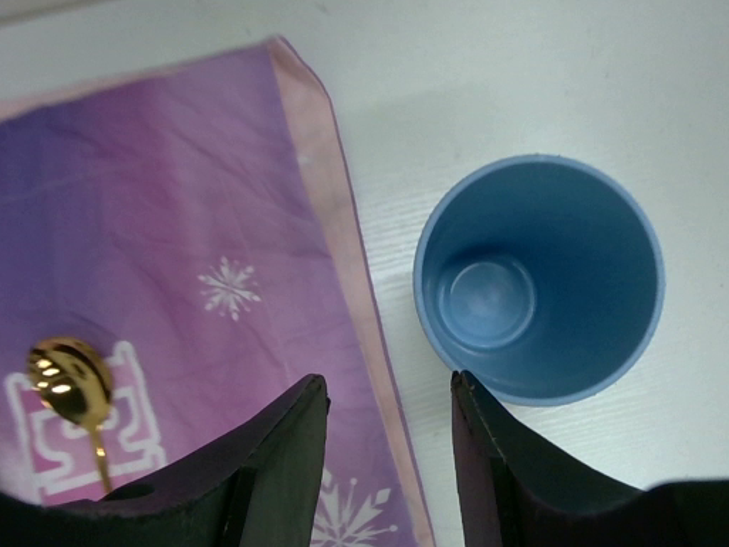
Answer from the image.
**Question:** distance left right from fingers to the gold spoon seen at (68, 375) (centimetres)?
**Answer:** left: 17.2 cm

**Question:** Tell me whether the jaws would still fall short of the gold spoon seen at (68, 375) once pushed 20 cm along their axis.
**Answer:** nope

